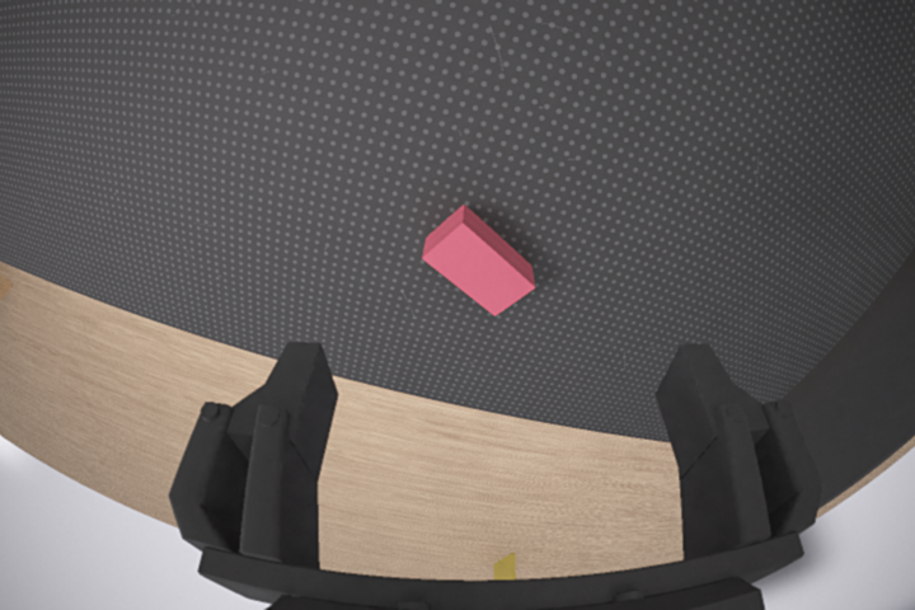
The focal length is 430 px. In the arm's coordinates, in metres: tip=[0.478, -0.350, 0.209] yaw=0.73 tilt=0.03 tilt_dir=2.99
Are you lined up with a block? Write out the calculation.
Block: at (478, 261)
Where the gripper would land: (489, 125)
Gap right in the picture ≈ -0.006 m
Gap up in the picture ≈ -0.090 m
Picture right, in the arm's axes = (cos(yaw), sin(yaw)) = (cos(0.73), sin(0.73)) = (0.745, 0.667)
Picture up, in the arm's axes = (-sin(yaw), cos(yaw)) = (-0.667, 0.745)
Move = gap right · picture right + gap up · picture up = -0.006 · (0.745, 0.667) + (-0.090) · (-0.667, 0.745) = (0.056, -0.071) m
New position = tip + move = (0.478, -0.350) + (0.056, -0.071) = (0.534, -0.421) m
Distance to move = √(0.056² + (-0.071)²) = 0.090 m
Lined up (within 0.02 m)? 0.090 ≥ 0.02, so no
